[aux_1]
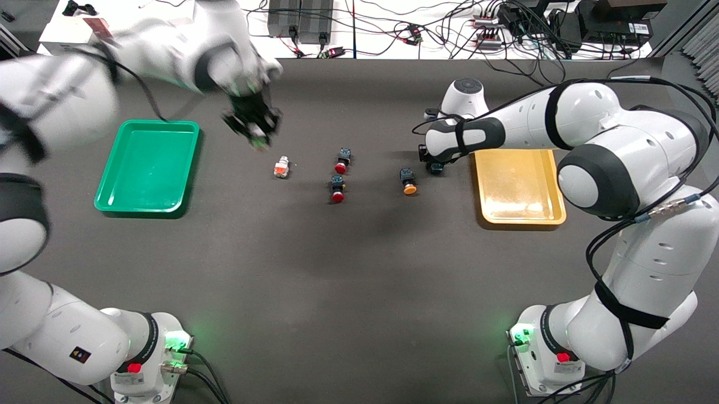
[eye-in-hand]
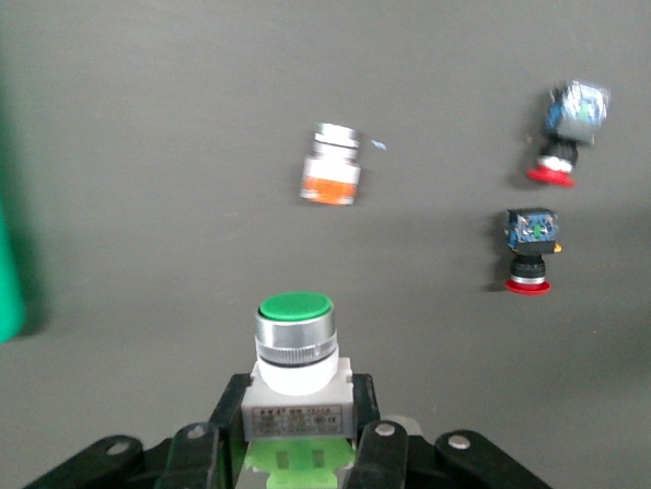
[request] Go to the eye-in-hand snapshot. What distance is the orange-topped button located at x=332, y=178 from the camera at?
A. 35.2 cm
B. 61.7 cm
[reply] A. 35.2 cm
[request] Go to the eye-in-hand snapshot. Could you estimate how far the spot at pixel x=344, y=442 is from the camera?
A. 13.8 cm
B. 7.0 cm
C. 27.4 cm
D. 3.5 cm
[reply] A. 13.8 cm
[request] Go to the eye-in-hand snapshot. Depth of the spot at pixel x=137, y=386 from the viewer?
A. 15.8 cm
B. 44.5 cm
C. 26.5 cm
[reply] B. 44.5 cm
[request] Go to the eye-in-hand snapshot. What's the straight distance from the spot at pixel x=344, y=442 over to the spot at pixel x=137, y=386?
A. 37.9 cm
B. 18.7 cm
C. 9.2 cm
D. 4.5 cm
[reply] A. 37.9 cm
